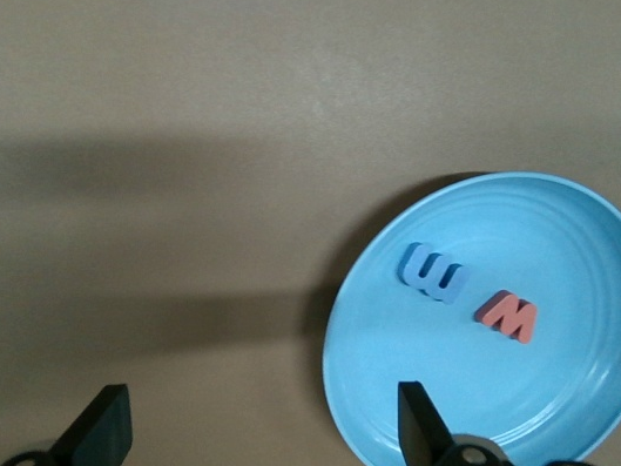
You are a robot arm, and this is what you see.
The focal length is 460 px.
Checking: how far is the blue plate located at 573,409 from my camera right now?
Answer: 28.9 centimetres.
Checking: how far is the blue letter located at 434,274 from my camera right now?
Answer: 25.6 centimetres.
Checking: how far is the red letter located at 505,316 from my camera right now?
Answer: 26.6 centimetres.
